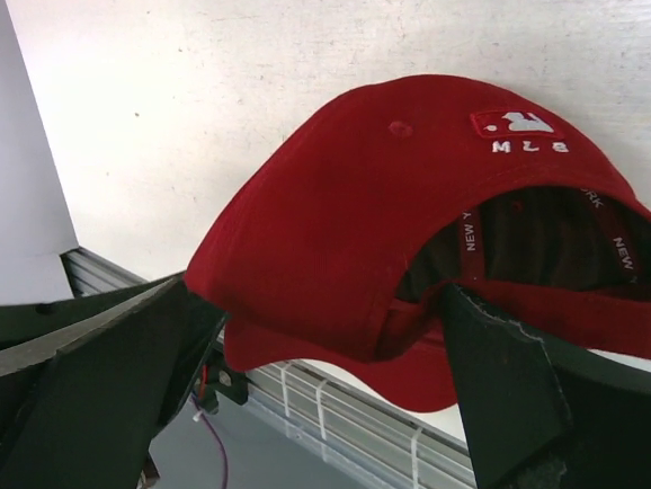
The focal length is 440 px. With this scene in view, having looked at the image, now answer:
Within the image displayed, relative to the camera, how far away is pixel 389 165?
0.16 meters

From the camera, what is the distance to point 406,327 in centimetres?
14.8

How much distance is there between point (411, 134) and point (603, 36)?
99mm

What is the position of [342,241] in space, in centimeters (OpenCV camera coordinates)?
(0.6, -0.1, 15.0)

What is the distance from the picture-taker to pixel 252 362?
0.680ft

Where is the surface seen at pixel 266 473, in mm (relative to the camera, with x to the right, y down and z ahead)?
(-73, 283, 543)

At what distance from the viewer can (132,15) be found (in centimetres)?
38.8

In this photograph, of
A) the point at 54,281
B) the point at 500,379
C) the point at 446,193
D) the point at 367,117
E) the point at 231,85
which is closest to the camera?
the point at 500,379

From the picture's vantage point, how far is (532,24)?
0.653 feet

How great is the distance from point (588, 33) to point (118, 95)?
16.58 inches

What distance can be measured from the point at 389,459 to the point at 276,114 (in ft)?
0.99

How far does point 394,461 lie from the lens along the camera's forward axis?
14.83 inches

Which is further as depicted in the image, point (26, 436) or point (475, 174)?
point (475, 174)

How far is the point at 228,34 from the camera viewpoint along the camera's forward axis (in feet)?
1.06

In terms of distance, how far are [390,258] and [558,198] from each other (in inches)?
4.75

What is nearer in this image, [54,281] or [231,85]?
[231,85]

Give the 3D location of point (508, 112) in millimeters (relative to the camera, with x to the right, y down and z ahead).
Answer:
(74, -53, 175)

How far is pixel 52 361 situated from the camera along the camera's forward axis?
81mm

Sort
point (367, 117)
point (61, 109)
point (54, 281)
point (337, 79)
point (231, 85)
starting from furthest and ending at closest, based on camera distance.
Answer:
point (54, 281), point (61, 109), point (231, 85), point (337, 79), point (367, 117)

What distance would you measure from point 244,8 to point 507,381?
29.9 centimetres

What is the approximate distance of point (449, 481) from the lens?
1.122 ft

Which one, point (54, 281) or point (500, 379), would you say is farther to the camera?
point (54, 281)

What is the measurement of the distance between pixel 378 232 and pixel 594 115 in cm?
12.7
